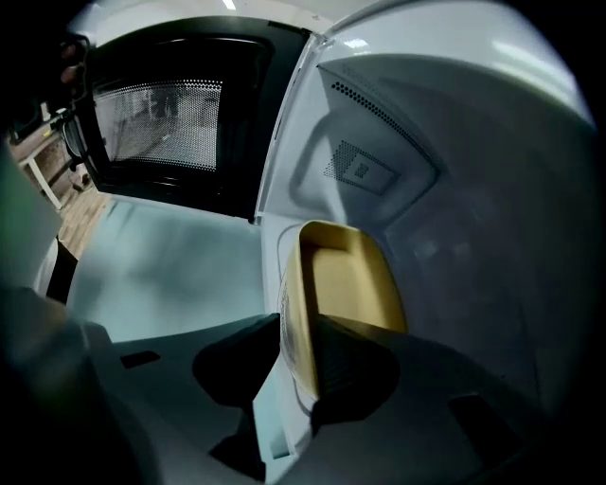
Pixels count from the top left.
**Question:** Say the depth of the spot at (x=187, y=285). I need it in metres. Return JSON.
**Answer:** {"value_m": 0.165}

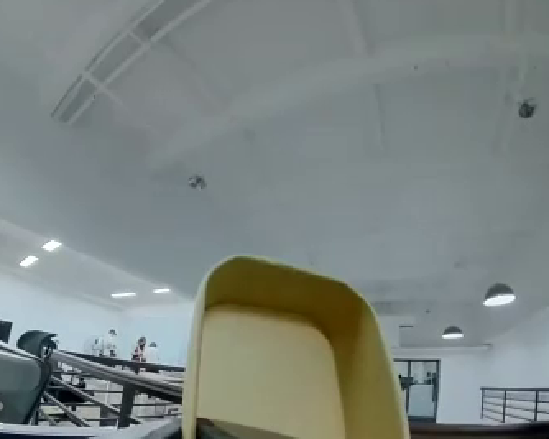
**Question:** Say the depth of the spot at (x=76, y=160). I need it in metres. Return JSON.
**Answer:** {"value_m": 2.243}

